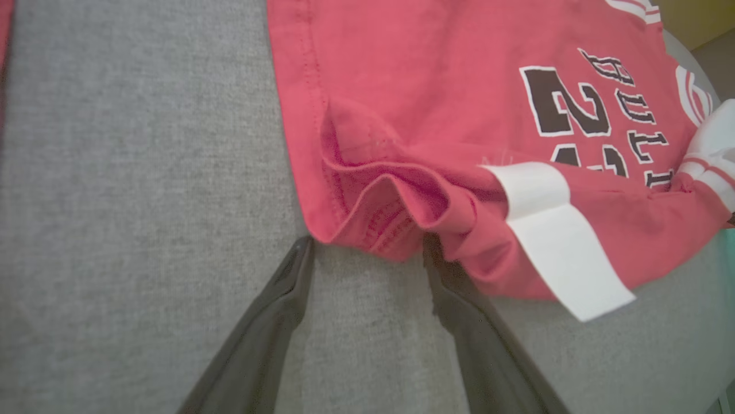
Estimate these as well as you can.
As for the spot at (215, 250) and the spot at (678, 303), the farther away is the spot at (678, 303).
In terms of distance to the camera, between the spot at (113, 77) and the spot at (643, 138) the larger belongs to the spot at (643, 138).
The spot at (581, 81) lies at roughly 184 mm from the camera.
